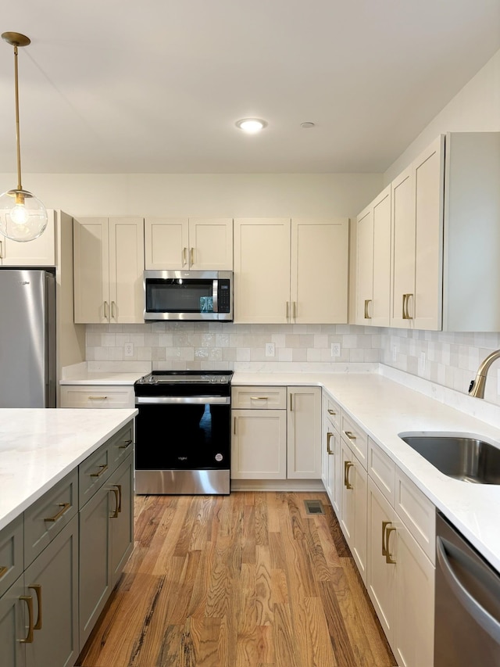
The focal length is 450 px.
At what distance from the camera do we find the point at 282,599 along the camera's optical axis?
2.24 metres

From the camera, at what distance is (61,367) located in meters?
3.53

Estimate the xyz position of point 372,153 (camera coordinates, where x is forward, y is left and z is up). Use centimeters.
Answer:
(347, -95, 139)

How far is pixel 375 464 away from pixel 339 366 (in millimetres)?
2118

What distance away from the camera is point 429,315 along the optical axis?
2100 mm

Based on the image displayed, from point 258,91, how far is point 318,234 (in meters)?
1.45

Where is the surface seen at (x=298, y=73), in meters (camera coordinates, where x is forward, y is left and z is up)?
(2.31, -0.25, 1.33)

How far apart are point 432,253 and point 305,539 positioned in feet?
6.24

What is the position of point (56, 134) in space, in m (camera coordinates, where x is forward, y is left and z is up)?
(3.12, 1.34, 1.38)

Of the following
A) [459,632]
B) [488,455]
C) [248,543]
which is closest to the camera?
[459,632]

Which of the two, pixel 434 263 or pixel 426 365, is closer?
pixel 434 263

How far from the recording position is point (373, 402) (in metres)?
2.65

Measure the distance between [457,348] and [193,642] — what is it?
2010mm

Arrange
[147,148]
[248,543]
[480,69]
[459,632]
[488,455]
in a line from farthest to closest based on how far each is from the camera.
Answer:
[147,148] > [248,543] > [480,69] > [488,455] > [459,632]

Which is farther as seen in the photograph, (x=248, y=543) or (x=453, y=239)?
(x=248, y=543)

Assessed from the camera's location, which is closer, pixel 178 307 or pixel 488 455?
pixel 488 455

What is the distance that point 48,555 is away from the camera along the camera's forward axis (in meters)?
1.42

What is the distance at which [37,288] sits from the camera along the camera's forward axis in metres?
3.28

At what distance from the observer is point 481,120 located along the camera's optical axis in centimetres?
223

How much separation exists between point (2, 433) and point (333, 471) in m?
2.05

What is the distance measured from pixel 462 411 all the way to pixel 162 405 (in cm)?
211

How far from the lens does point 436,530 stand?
1313mm

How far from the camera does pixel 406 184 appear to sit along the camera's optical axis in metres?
2.41
